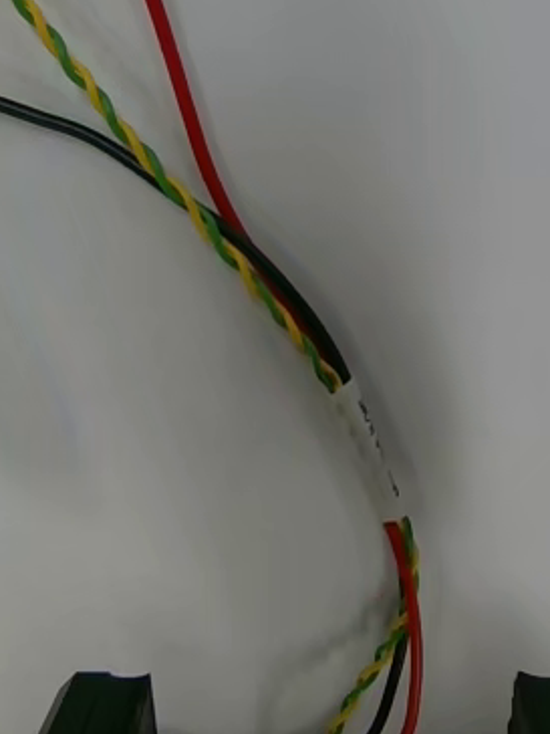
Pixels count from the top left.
> Please report the distance between the lens and point (x=279, y=341).
[A] 0.18 m
[B] 0.29 m
[C] 0.12 m
C
> Find the depth of point (x=87, y=126).
[A] 0.05 m
[B] 0.02 m
[C] 0.03 m
[D] 0.10 m
D
> So how far away from us is point (x=289, y=589) in this picture?
[A] 0.05 m
[B] 0.14 m
[C] 0.09 m
[D] 0.03 m
B
